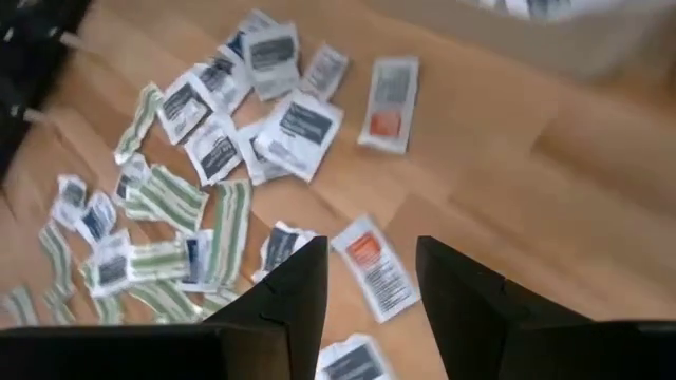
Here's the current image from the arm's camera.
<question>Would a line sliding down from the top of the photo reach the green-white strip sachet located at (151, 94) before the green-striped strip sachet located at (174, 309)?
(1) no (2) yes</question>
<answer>2</answer>
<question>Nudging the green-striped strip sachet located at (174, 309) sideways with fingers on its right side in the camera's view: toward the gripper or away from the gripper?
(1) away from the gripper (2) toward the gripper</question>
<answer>1</answer>
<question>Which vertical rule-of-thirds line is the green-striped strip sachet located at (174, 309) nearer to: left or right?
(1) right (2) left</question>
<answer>2</answer>
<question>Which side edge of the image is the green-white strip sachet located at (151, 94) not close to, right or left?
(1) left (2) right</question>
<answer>2</answer>
